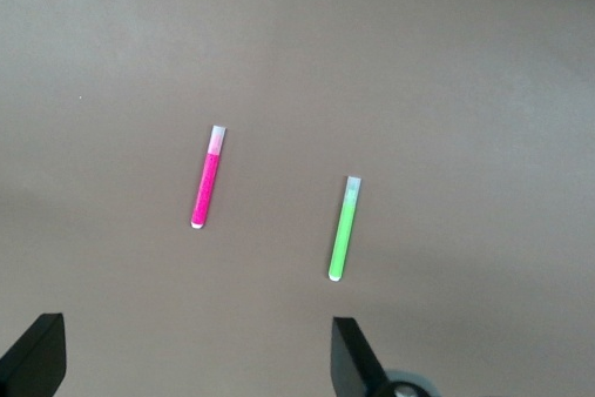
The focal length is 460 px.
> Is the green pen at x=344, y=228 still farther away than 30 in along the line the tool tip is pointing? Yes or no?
no
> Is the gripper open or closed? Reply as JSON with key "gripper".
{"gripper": "open"}
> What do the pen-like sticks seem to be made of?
Plastic
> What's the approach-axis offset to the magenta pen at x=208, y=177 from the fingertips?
16.4 in
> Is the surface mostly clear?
Yes, most of the surface is empty.
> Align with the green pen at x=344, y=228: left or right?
right
